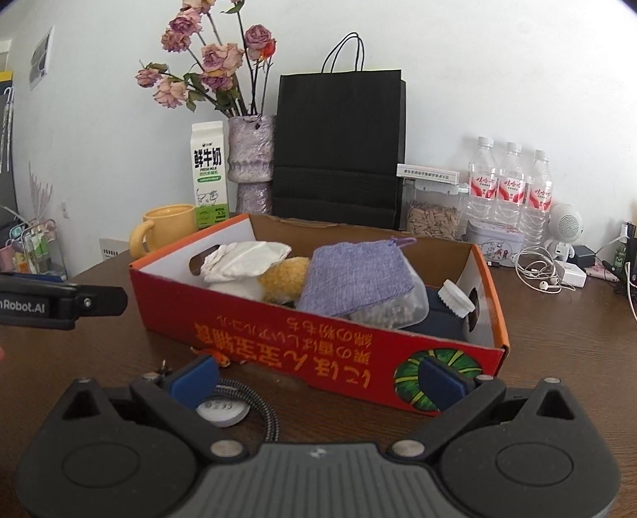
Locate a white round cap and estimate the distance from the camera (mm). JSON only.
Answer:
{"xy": [455, 297], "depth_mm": 270}

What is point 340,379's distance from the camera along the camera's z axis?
20.8 centimetres

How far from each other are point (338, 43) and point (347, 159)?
304 millimetres

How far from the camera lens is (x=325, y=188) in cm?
58.6

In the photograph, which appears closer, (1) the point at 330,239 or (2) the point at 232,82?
(1) the point at 330,239

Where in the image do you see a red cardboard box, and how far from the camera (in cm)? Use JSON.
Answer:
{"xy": [318, 351], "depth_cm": 20.4}

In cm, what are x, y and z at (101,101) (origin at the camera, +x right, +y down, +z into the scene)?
(-85.2, -64.9, 88.0)

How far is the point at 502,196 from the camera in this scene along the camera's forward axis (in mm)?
516

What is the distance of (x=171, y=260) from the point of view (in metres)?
0.31

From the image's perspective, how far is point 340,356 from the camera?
0.654ft

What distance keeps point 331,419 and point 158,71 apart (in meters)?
0.77

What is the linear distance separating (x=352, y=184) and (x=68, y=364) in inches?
20.50

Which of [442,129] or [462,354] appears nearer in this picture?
[462,354]

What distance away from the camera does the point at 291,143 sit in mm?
584

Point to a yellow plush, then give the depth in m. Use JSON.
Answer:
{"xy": [283, 277], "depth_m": 0.304}

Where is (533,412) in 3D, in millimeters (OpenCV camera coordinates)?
(55, 38, 57)

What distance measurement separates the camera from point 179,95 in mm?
527

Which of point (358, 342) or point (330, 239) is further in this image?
point (330, 239)

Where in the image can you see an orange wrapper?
[219,356]

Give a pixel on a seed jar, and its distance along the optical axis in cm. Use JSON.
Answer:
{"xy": [433, 221], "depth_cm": 52.1}

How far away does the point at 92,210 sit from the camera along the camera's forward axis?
3.575ft

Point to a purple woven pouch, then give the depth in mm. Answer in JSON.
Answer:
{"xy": [352, 275], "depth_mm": 249}

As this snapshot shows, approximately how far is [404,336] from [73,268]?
182.1 cm
